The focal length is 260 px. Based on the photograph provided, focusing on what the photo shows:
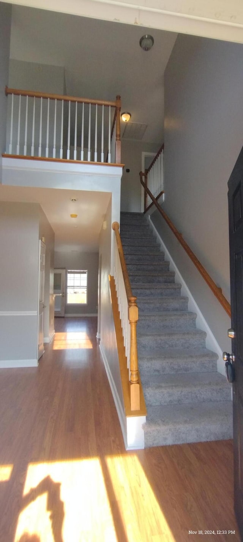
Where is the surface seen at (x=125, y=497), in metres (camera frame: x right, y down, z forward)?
(0.02, 1.39, 1.57)

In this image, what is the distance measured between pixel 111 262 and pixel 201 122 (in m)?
2.13

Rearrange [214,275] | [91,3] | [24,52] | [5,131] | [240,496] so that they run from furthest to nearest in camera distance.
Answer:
[24,52]
[5,131]
[214,275]
[240,496]
[91,3]

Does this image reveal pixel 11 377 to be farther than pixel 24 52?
No

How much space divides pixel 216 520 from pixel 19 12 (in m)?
6.24

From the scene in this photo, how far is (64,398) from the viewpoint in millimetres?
2969

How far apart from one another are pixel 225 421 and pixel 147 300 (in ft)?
5.38

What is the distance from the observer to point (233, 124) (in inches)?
98.3

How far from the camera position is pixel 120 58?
4676 mm

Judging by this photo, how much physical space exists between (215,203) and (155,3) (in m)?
2.25

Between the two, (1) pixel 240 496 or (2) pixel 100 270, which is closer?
(1) pixel 240 496

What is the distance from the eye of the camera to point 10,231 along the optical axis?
418cm

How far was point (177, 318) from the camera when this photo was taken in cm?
318

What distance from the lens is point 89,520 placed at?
142cm

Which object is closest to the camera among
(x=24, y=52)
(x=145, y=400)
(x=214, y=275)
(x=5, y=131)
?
(x=145, y=400)

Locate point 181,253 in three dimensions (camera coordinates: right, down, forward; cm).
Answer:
(91, -27, 387)

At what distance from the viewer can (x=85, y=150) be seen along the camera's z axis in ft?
23.7

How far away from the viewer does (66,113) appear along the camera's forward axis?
17.4 feet

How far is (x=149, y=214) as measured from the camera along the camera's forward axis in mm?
5707

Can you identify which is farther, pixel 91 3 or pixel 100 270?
pixel 100 270

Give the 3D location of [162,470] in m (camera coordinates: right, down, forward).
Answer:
(0.29, 1.40, 1.79)

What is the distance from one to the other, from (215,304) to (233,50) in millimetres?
2524

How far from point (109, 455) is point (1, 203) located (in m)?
3.84
